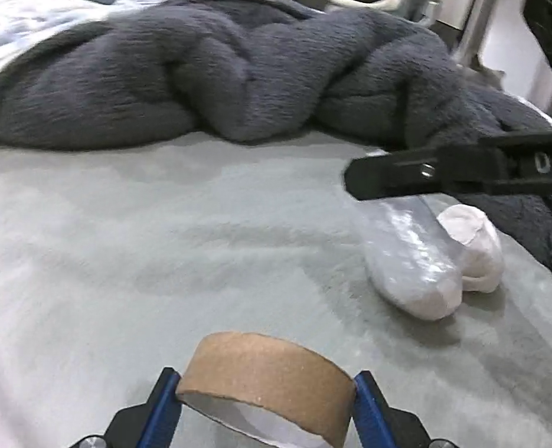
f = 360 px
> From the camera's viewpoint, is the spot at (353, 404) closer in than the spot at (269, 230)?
Yes.
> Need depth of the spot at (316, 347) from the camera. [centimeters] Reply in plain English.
The distance from the camera to the spot at (316, 347) is 19.2 centimeters.
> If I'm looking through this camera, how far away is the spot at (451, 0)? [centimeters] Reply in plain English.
The distance from the camera to the spot at (451, 0) is 158.6 centimeters.
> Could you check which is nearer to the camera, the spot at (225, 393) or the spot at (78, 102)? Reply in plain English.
Measured from the camera, the closer of the spot at (225, 393) and the spot at (78, 102) is the spot at (225, 393).
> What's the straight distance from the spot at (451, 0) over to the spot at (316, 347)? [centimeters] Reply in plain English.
A straight line from the spot at (451, 0) to the spot at (316, 347) would be 217.3 centimeters long.
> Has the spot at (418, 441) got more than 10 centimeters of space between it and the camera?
No.
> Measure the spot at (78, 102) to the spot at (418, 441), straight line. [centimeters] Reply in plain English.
The spot at (78, 102) and the spot at (418, 441) are 34.2 centimeters apart.
